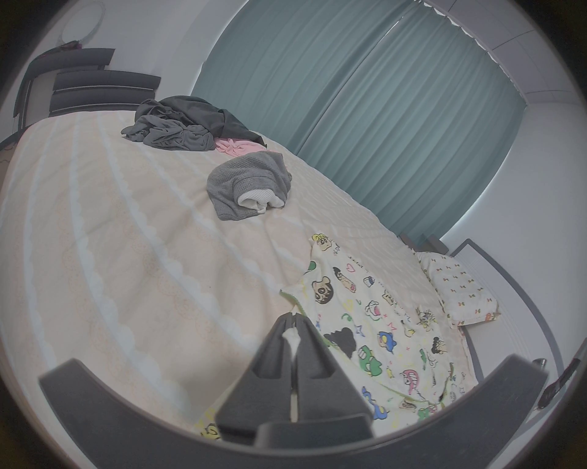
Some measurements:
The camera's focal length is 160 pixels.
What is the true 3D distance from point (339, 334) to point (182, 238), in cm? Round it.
~22cm
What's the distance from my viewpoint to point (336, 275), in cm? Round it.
~28cm
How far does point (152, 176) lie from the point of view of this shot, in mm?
~203mm
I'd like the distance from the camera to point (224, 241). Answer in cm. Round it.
~20cm
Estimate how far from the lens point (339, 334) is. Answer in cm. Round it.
~17cm
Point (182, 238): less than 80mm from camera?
no
